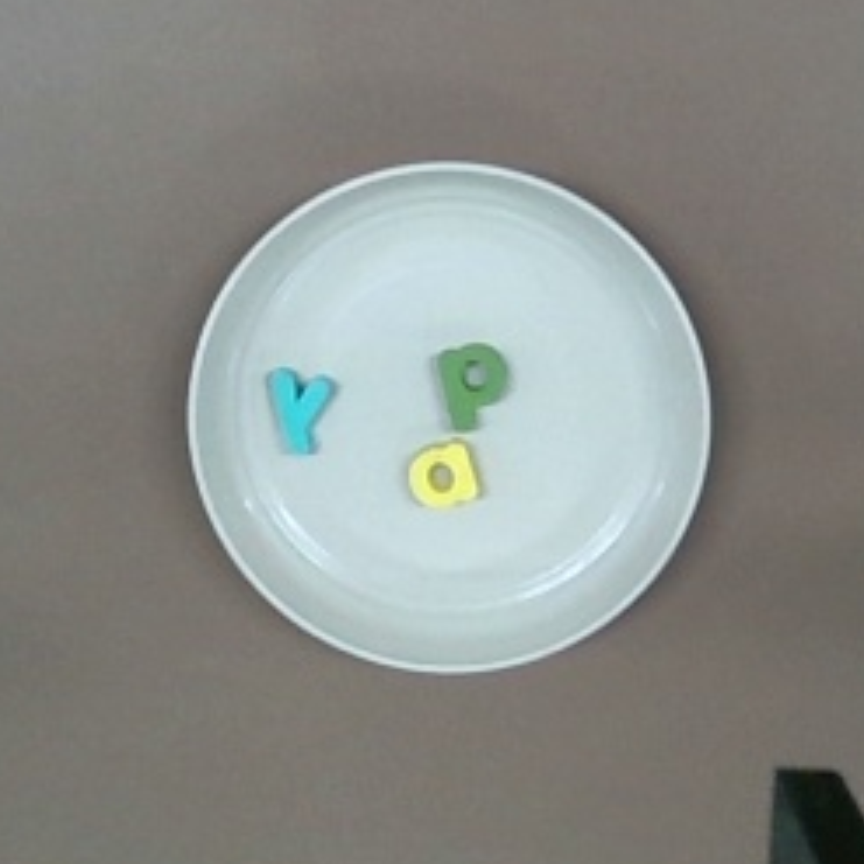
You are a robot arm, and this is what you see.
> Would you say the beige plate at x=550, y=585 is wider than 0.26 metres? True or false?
false
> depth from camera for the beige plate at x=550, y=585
535 millimetres
